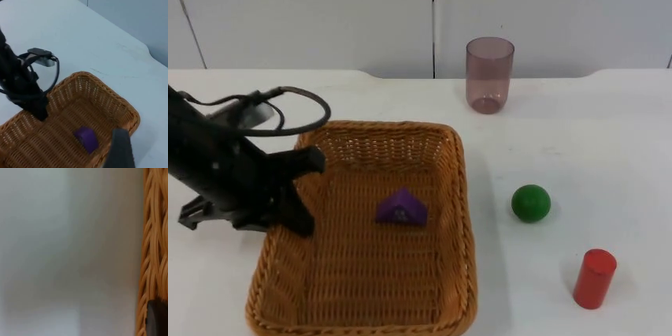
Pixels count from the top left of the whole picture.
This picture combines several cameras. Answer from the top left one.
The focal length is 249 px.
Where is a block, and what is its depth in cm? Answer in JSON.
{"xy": [87, 138], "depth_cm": 53.4}
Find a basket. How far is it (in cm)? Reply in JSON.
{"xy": [125, 114], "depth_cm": 56.8}
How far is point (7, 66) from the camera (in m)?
0.448
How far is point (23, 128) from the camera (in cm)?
54.0
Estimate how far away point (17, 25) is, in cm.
81.3
